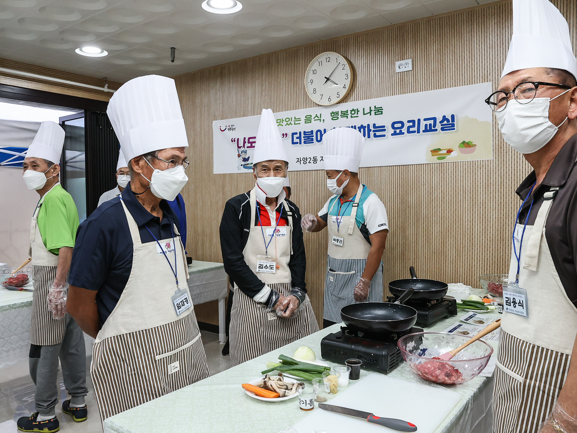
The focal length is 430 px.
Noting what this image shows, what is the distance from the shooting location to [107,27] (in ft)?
12.0

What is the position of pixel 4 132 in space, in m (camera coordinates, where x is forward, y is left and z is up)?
(5.00, 3.37, 1.00)

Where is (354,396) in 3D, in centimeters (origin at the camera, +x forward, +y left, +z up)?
(143, -22, -60)

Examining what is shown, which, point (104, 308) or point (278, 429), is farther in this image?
point (104, 308)

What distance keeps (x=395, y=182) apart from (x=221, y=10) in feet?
6.58

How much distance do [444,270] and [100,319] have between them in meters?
2.72

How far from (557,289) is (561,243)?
0.13 metres

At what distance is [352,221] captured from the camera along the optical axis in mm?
3148

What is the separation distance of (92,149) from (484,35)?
4.42 m

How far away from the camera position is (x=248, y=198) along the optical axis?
2.76 m

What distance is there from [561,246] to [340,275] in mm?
2140

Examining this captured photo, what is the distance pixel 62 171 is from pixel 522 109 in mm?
5598

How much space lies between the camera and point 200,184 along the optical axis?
5069 millimetres

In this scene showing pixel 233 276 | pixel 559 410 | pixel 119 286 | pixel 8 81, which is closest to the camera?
pixel 559 410

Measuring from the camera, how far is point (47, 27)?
3.64 meters

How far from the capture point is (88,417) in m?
3.12

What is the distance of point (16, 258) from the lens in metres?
5.94

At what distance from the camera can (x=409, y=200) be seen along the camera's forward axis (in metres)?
3.66

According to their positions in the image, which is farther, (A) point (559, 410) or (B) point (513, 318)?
(B) point (513, 318)

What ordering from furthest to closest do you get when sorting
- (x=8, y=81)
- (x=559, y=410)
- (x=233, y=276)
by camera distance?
(x=8, y=81), (x=233, y=276), (x=559, y=410)

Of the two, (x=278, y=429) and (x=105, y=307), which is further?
(x=105, y=307)

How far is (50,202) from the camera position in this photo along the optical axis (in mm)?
2934

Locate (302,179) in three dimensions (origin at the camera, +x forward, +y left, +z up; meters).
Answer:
(4.26, -0.14, 0.37)
